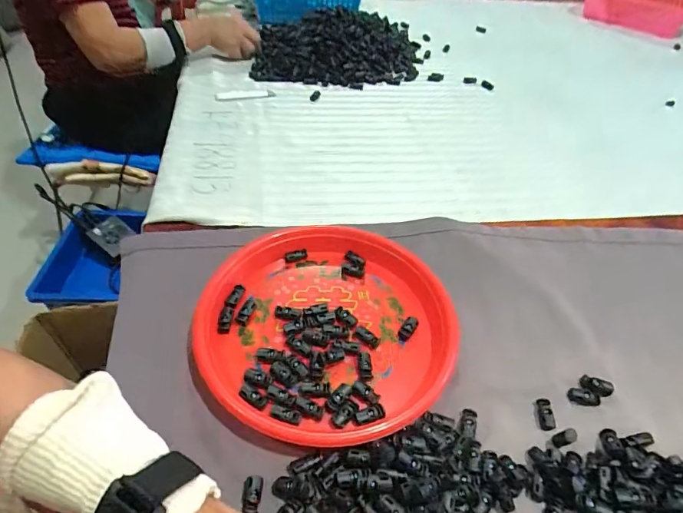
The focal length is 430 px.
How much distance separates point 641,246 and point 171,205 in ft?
2.096

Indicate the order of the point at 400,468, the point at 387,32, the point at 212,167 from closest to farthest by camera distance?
the point at 400,468 < the point at 212,167 < the point at 387,32

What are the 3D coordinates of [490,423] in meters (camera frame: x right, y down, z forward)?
(0.137, 0.153, 0.391)

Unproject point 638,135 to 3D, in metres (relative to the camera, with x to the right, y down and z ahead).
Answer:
(0.551, -0.224, 0.792)

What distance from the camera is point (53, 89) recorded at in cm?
93.7

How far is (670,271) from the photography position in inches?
21.55

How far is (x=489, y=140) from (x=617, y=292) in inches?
13.43

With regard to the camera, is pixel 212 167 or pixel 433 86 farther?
pixel 433 86

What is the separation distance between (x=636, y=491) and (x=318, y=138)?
0.605 metres

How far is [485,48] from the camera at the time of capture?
3.680 feet

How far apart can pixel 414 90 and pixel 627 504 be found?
77.6cm

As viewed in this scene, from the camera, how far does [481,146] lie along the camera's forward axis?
0.735m

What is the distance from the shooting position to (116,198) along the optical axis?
102.7 cm

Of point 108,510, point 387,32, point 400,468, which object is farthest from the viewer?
point 387,32

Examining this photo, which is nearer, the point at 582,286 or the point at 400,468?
the point at 400,468

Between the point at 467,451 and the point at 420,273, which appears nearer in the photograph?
the point at 467,451

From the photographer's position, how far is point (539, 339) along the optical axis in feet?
1.502

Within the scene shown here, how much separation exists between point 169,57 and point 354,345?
2.562 feet

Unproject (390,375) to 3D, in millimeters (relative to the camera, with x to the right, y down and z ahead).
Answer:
(48, 117, 417)

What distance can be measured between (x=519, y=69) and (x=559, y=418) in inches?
38.09

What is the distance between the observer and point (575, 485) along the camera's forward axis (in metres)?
0.341

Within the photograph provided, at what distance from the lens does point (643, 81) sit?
96.5 centimetres

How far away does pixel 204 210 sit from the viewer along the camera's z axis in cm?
56.9
